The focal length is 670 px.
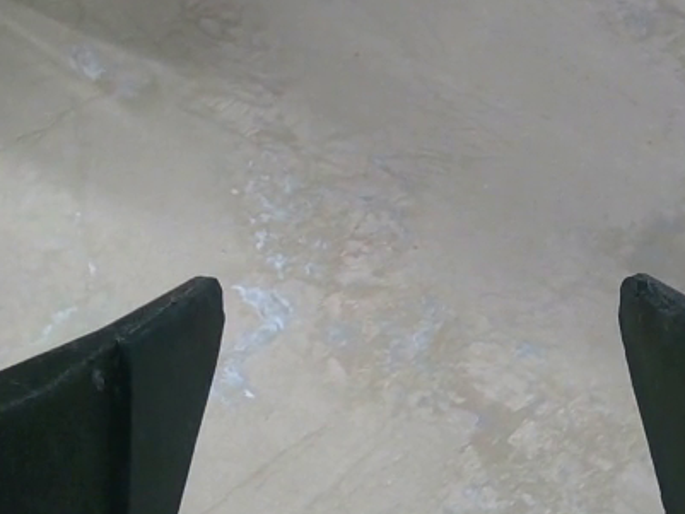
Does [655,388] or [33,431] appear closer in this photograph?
[33,431]

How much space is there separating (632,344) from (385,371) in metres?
0.216

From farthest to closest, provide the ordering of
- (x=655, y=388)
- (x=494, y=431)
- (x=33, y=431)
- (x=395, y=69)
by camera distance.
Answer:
(x=395, y=69), (x=494, y=431), (x=655, y=388), (x=33, y=431)

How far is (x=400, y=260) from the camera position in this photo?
0.351 m

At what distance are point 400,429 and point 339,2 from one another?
23.1 centimetres

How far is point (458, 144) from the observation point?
0.358 meters

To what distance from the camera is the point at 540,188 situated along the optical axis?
1.167ft

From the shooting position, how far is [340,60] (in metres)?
0.363

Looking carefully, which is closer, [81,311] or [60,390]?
[60,390]

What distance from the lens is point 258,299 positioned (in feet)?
1.143

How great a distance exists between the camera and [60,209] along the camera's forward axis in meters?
0.353

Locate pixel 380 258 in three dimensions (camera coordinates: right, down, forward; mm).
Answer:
(20, 1, 351)

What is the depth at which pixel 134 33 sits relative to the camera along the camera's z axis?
364 millimetres

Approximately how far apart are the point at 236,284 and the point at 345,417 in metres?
0.086

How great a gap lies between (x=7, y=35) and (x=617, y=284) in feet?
1.142

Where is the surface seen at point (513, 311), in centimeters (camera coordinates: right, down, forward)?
(9.0, 2.9, 34.8)

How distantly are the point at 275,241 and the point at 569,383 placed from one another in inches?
6.68

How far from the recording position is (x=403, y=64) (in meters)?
0.363

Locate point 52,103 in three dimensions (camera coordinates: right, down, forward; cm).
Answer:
(-14.8, -8.0, 35.9)

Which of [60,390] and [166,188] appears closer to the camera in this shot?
[60,390]

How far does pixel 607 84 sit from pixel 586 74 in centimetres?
1.3

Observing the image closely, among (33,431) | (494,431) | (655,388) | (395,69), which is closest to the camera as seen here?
(33,431)

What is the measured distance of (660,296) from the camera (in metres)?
0.121
